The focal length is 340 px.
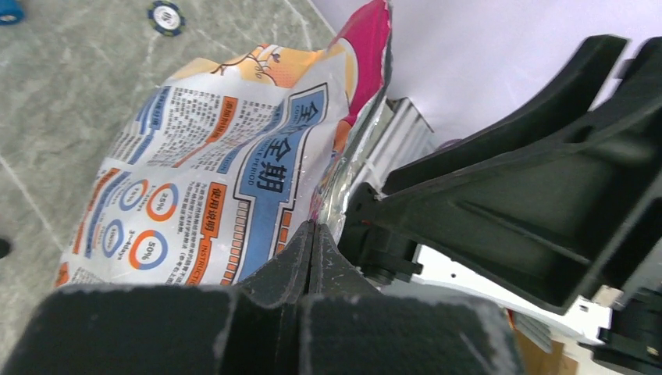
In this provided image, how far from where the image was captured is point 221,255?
0.190m

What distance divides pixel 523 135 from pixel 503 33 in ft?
1.217

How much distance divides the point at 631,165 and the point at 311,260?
0.360 ft

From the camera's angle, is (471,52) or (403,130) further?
(403,130)

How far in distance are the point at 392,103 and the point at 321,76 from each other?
1.474 ft

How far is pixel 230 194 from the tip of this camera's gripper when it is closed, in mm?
70

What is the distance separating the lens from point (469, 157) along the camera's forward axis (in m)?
0.163

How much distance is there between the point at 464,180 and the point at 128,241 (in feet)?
0.629

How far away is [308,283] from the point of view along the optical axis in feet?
0.279

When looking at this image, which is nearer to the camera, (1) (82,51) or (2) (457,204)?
(2) (457,204)

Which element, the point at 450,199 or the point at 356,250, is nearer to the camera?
the point at 450,199

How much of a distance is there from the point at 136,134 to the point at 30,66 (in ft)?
0.503

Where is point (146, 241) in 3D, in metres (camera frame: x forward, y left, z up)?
(0.199, 0.109, -0.031)

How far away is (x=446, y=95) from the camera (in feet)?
1.888

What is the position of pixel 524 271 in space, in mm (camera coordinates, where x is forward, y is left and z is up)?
(138, -80, -34)

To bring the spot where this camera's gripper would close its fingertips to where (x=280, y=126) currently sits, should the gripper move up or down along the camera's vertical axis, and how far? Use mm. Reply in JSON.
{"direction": "up", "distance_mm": 60}

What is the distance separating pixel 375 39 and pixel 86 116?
31.8 cm

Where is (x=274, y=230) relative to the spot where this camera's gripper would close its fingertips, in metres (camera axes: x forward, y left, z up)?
(0.035, 0.024, -0.005)

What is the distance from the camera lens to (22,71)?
311 mm

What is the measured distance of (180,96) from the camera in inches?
10.10

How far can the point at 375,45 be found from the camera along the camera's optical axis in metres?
0.168

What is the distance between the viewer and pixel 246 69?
24.8 centimetres

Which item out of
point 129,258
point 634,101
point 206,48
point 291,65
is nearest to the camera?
point 634,101

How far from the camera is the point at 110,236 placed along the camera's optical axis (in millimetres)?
211

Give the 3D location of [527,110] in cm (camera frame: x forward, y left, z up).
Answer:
(15.5, -9.1, 3.7)

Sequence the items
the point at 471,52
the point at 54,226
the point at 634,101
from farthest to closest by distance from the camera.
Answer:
1. the point at 471,52
2. the point at 54,226
3. the point at 634,101

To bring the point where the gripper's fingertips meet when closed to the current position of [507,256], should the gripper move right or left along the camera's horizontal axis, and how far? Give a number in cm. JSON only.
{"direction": "right", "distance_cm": 7.9}
